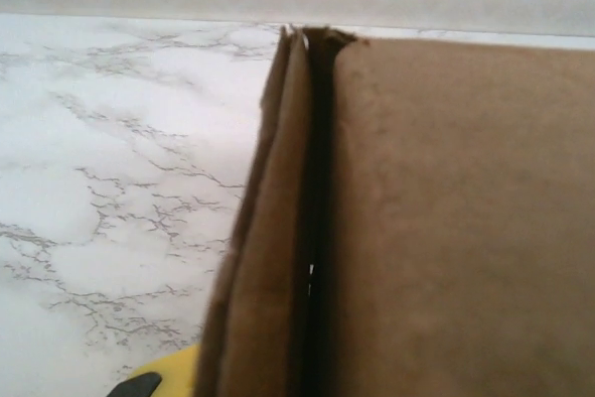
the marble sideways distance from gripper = left: 12.7 cm
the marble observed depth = 26.2 cm
